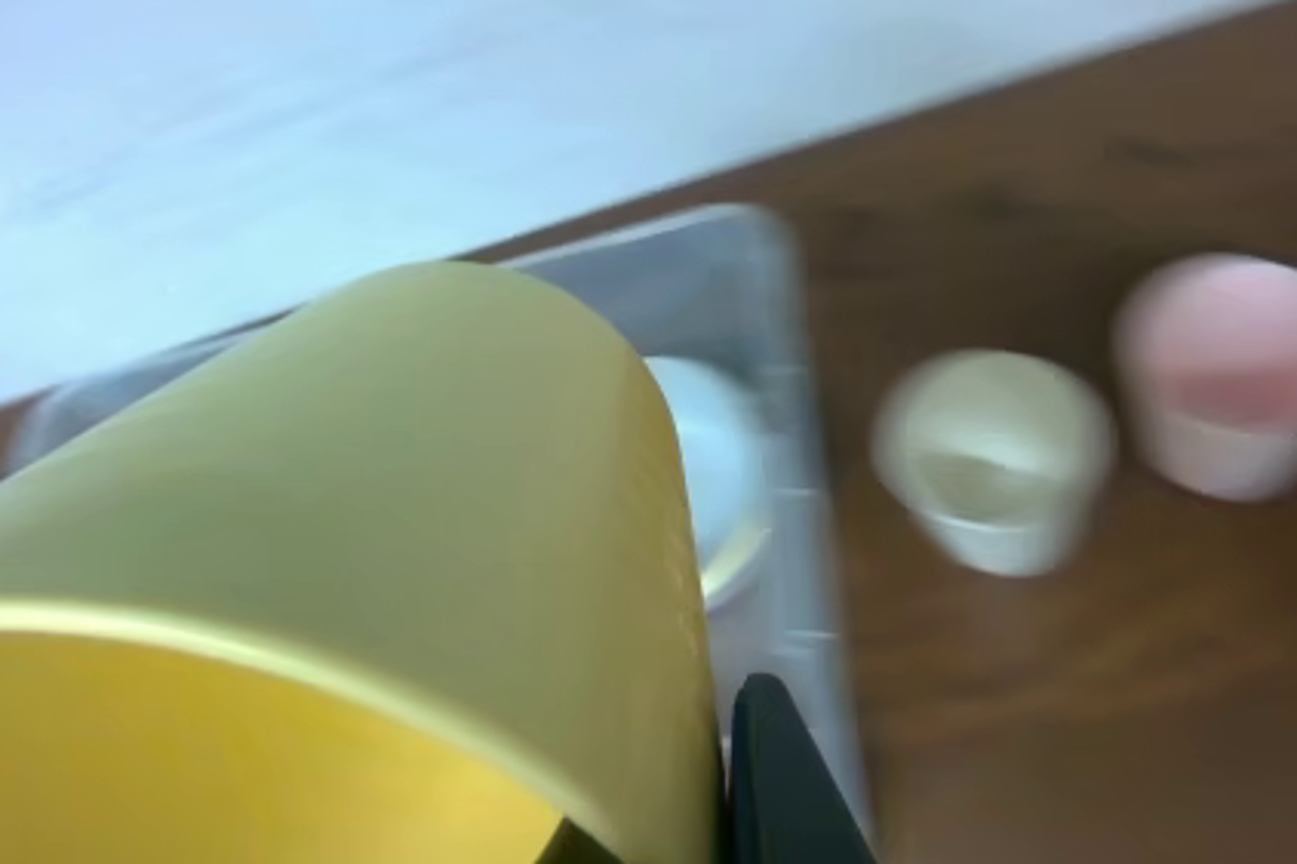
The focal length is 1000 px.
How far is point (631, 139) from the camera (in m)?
0.579
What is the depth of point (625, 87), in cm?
54.4
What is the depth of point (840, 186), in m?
0.574
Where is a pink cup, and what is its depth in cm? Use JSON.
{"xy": [1246, 336], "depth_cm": 40.0}
